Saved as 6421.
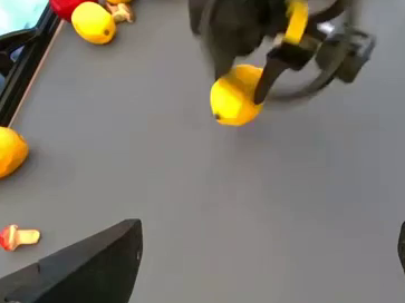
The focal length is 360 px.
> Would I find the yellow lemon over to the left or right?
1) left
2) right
1
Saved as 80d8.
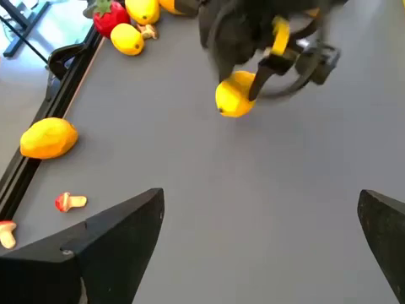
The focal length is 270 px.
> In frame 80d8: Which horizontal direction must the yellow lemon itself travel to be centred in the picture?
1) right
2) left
1
